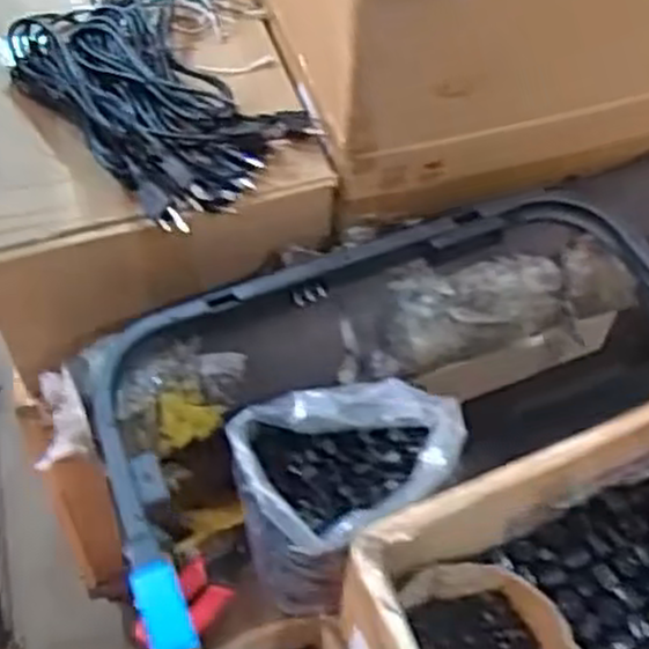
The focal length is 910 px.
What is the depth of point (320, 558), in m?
0.721
